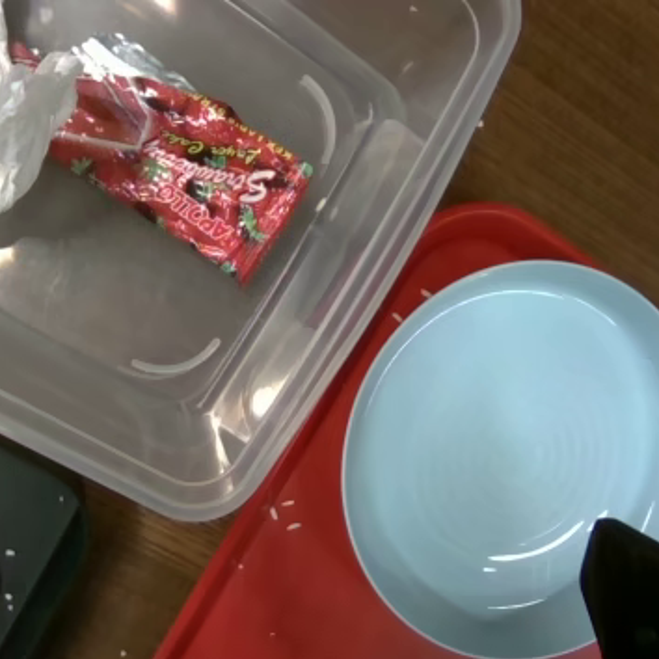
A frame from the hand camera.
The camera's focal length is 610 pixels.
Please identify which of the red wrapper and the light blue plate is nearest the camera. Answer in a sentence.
The red wrapper is closest.
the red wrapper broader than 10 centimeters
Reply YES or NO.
NO
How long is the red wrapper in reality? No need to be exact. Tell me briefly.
Best guess, 9 centimeters.
